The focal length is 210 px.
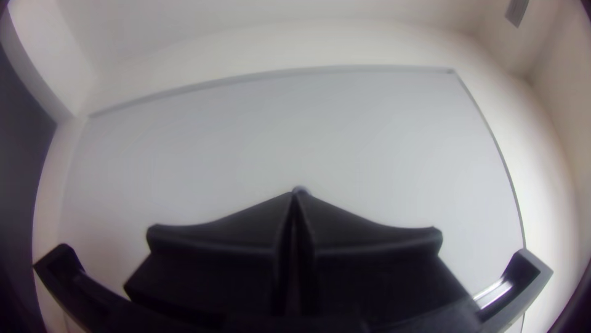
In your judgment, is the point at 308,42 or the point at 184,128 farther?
the point at 308,42

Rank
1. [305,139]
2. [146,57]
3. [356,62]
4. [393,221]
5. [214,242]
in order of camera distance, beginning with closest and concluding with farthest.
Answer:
[214,242]
[393,221]
[305,139]
[356,62]
[146,57]

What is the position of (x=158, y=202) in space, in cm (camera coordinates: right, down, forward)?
(-39.0, 17.3, 49.0)

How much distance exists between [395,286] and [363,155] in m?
0.539

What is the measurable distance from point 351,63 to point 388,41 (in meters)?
0.271

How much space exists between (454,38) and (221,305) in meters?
1.407

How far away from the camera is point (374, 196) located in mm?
487

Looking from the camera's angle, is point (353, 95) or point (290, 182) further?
point (353, 95)

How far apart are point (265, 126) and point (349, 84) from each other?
31.4cm

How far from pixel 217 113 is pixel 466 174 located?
2.695ft

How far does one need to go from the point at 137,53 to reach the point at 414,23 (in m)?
1.582

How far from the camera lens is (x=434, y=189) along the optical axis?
1.587 feet

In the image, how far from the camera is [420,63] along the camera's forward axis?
0.728 meters

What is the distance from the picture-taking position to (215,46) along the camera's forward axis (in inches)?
32.48

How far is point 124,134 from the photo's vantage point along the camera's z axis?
62.0cm

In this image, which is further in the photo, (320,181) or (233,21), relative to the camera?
(233,21)

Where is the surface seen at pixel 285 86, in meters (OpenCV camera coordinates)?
(-0.033, -0.180, 0.681)

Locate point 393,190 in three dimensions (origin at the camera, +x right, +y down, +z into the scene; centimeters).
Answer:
(24.8, 12.5, 49.2)

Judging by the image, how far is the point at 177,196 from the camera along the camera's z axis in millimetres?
501

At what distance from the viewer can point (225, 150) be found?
56.9 cm

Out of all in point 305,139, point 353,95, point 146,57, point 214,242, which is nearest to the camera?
point 214,242

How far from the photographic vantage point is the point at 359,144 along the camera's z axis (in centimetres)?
56.3

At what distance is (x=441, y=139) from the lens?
562 millimetres
